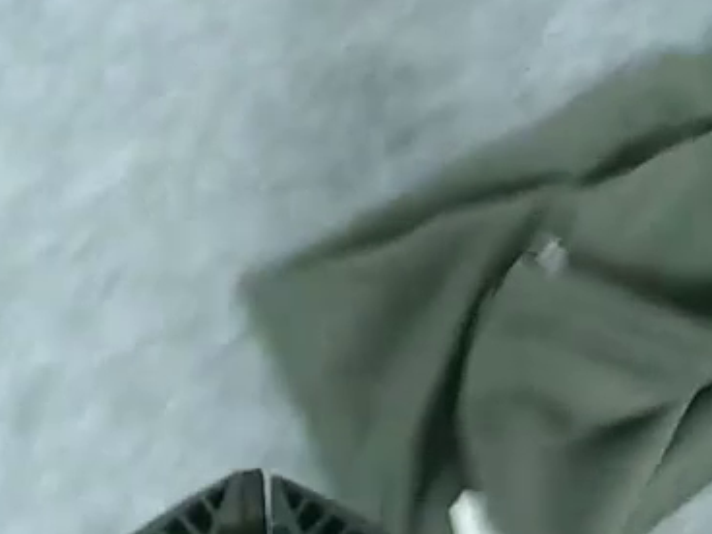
- So how far away from us is the spot at pixel (575,345) in this picture?
- Maybe 25.3 cm.
- Can you tell how far the spot at pixel (505,66) is from the camera?
- Its depth is about 30.3 cm.
- Estimate the distance between the camera and the spot at pixel (531,221).
- The depth is 26.9 cm.
- please estimate depth for the spot at pixel (235,302)
- The camera is 28.8 cm from the spot at pixel (235,302).
- For this image, is the spot at pixel (78,513) less than 20 cm away from the camera?
- No
